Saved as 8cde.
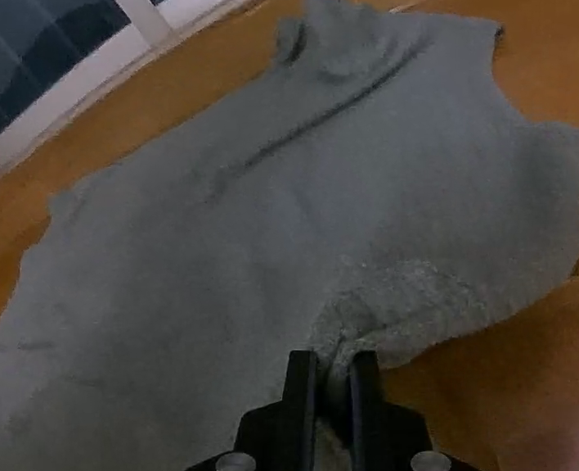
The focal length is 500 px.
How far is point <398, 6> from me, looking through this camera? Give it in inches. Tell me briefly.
Estimated at 18.1 inches.

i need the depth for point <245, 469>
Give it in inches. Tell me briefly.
I'd estimate 3.0 inches.

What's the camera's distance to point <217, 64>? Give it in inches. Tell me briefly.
Close to 20.3 inches.

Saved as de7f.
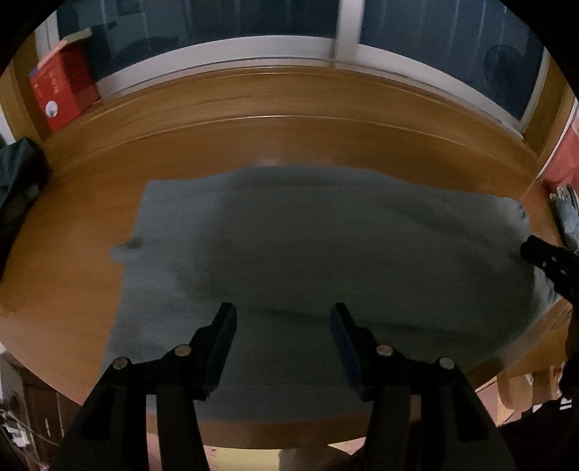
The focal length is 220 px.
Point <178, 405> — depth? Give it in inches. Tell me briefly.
Maybe 2.0 inches.

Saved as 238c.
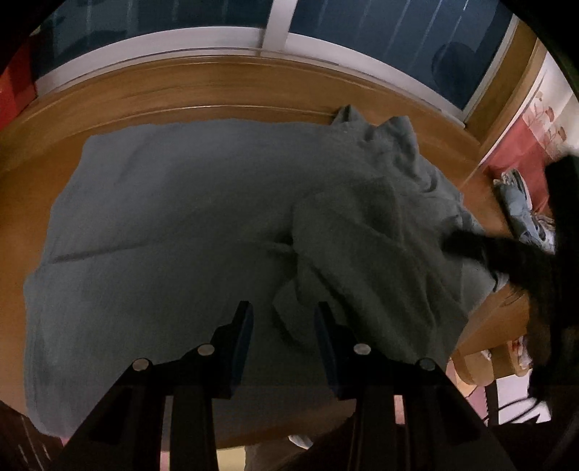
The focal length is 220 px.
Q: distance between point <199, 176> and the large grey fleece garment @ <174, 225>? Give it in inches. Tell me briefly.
They're about 2.2 inches apart.

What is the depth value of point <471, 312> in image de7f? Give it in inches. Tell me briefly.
The camera is 6.4 inches from point <471, 312> in image de7f.

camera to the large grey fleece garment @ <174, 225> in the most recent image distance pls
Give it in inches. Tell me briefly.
It's about 6.8 inches away.

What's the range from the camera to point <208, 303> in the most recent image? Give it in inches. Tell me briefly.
About 5.9 inches from the camera.

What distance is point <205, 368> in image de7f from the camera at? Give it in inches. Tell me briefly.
The camera is 2.9 inches from point <205, 368> in image de7f.

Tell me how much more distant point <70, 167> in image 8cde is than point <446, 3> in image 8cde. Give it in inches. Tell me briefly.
About 6.9 inches.

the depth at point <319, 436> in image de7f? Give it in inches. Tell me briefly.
Estimated at 5.1 inches.

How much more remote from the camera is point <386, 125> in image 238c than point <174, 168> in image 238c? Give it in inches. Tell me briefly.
Around 3.4 inches, I think.

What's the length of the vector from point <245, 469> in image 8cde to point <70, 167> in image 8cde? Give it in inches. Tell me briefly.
I get 23.9 inches.

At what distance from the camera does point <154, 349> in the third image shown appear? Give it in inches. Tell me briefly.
I'd say 5.0 inches.

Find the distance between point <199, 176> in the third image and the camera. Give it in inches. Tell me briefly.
Depth: 7.8 inches.

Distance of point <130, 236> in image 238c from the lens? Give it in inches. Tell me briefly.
6.3 inches, roughly.

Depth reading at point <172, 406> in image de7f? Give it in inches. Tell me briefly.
Maybe 2.0 inches.

